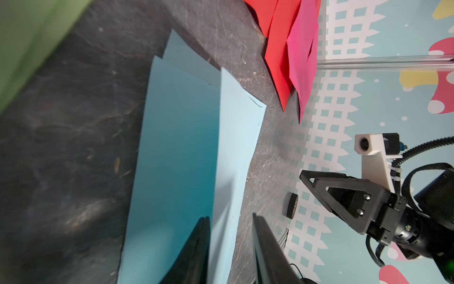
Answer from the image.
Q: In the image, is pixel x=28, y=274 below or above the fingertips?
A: In the image, pixel x=28, y=274 is below the fingertips.
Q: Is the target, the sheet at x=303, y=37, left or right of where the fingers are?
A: Right.
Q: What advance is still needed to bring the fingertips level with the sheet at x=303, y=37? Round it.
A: Around 29 centimetres to go.
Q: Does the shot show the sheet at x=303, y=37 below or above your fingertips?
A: The sheet at x=303, y=37 appears above the fingertips in the shot.
